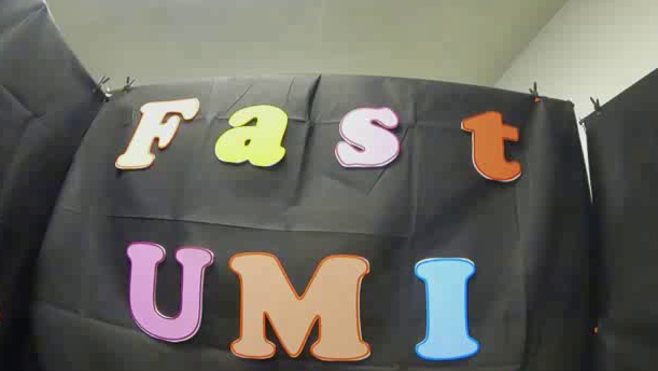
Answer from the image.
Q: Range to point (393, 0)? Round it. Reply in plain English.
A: About 7 ft from the camera.
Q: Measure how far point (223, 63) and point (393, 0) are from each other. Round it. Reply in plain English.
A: Best guess: 5 ft.
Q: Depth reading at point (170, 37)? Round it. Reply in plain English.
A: 7 ft or so.
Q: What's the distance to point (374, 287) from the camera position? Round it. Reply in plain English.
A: 3 ft, roughly.
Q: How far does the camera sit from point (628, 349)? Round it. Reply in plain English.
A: Its depth is about 2 ft.
